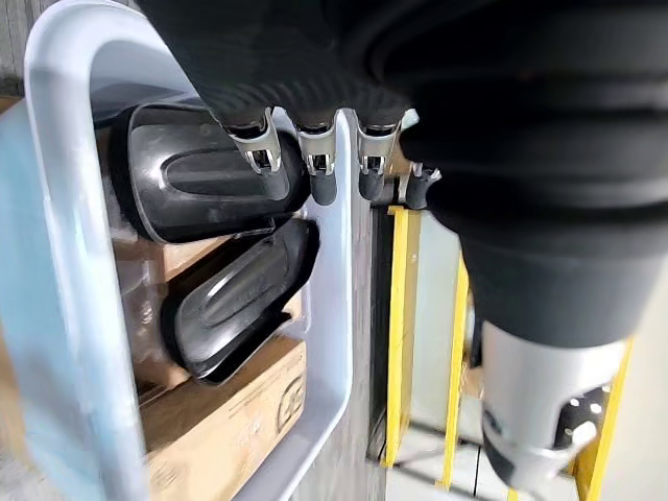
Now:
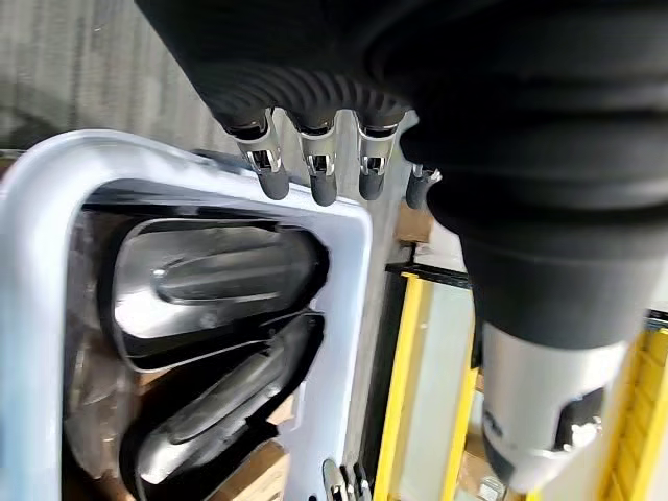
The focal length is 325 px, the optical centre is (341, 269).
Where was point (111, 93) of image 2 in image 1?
hidden
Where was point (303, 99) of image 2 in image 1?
on the gripper
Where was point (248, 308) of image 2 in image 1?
[248, 207]
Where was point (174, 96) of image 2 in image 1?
hidden
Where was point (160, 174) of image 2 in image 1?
[152, 38]
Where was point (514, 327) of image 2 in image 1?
on the gripper
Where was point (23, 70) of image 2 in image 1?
out of view
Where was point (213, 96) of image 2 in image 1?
on the gripper
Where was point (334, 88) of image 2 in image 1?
on the gripper
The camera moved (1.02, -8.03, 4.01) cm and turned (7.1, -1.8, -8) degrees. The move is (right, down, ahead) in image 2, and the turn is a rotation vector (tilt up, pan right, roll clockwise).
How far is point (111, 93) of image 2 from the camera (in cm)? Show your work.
Same point in image 1: hidden, so can't triangulate
Estimated depth ≈ 50.6 cm
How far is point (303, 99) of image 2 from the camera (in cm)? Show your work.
Same point in image 1: it moves with the camera, so can't triangulate
Estimated depth ≈ 8.8 cm
